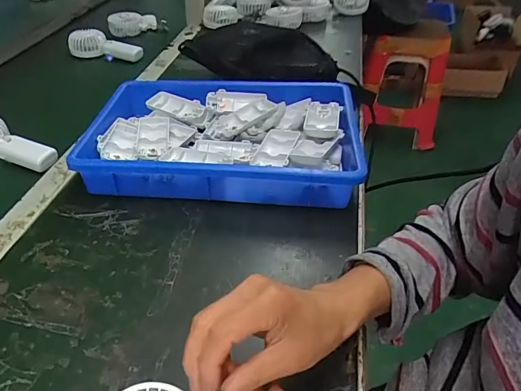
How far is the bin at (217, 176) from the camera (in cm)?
59.1
